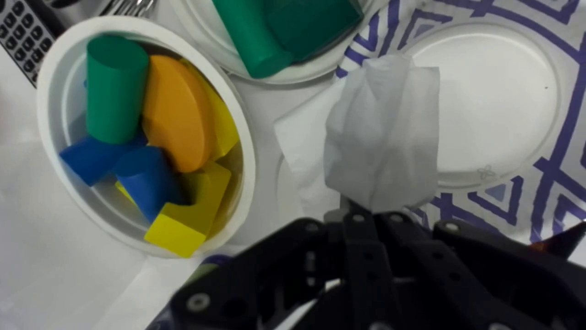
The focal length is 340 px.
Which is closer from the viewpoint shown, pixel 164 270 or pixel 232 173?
pixel 232 173

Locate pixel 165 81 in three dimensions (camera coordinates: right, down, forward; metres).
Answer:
(-0.073, -0.048, 0.188)

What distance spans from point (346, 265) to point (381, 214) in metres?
0.045

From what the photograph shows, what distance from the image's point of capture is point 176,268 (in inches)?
12.49

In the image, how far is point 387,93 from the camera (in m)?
0.142

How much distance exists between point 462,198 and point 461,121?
48 mm

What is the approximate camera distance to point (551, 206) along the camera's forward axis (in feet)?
0.594

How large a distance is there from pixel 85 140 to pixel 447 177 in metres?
0.233

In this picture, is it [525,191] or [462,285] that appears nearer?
[462,285]

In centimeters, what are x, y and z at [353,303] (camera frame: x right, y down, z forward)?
(1.3, 3.1, 7.6)

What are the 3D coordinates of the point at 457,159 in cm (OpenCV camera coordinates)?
(10.1, -0.4, 20.9)

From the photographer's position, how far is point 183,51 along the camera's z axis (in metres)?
0.171

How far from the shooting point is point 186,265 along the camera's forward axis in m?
0.312

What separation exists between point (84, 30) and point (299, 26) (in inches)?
4.66

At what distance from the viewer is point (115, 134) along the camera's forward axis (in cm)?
20.6

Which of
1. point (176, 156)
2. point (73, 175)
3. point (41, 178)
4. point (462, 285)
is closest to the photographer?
point (462, 285)

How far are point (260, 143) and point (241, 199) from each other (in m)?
0.061

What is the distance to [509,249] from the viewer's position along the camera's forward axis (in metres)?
0.107

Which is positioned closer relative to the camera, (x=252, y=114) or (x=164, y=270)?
(x=252, y=114)

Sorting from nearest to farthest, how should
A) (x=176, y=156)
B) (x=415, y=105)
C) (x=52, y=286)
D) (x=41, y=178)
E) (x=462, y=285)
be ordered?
(x=462, y=285) → (x=415, y=105) → (x=176, y=156) → (x=52, y=286) → (x=41, y=178)

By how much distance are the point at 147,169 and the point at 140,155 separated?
14 mm

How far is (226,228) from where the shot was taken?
0.208 metres

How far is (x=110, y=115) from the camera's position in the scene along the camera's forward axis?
19.4cm
